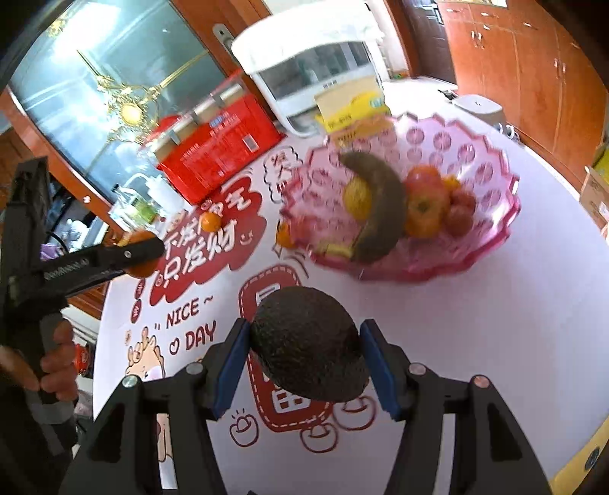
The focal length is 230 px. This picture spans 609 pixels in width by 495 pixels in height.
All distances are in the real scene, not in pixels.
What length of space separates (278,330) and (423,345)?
160 mm

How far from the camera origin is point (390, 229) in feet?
0.608

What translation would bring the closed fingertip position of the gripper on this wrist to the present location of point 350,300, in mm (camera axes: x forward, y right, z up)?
(120, 48, -5)

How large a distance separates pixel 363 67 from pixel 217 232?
47.1 cm

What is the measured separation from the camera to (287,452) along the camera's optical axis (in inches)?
7.22

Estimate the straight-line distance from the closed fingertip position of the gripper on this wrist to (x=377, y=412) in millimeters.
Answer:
131

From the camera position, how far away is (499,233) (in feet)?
0.454

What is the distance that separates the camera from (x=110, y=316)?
51.8 centimetres

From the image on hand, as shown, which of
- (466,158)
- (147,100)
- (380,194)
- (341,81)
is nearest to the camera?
(380,194)

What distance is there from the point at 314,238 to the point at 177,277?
330mm

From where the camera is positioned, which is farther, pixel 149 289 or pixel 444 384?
pixel 149 289

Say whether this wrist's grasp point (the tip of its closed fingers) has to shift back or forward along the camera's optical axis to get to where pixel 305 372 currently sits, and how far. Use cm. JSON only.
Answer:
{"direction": "back", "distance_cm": 3.0}

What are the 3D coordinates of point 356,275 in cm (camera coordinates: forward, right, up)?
(18.2, 4.0, -1.1)

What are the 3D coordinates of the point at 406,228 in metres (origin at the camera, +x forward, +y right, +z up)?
(0.219, 0.103, 0.035)

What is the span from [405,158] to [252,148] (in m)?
0.366

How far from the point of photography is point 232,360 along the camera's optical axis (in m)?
0.083

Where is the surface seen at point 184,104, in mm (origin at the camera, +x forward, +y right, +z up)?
(497, -354, 461)

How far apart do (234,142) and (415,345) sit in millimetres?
532

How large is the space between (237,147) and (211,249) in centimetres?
25.9

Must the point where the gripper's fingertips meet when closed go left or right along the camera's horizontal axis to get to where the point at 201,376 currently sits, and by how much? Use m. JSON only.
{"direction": "left", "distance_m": 0.038}

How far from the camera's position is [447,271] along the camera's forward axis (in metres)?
0.150

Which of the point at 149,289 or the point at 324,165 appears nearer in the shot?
the point at 324,165

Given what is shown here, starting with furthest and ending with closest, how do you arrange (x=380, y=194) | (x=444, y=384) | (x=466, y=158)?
(x=466, y=158) > (x=380, y=194) > (x=444, y=384)

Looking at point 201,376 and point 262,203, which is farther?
point 262,203

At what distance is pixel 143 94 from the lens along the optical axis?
41.5 centimetres

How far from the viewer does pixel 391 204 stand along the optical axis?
7.35 inches

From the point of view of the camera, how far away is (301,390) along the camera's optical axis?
10.3 cm
